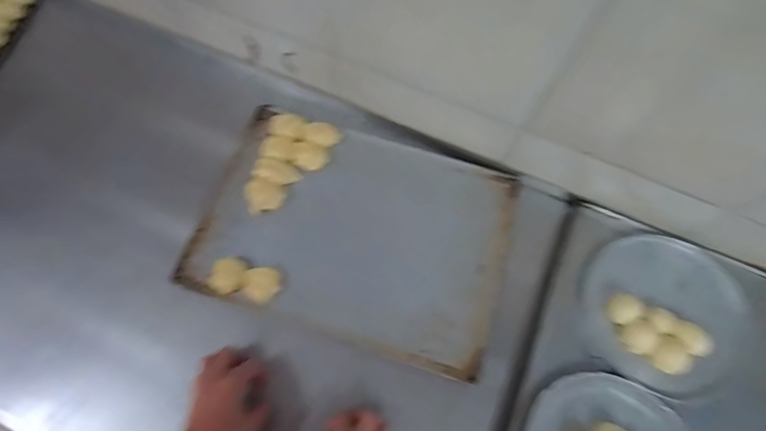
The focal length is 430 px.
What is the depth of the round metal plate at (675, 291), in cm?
60.0
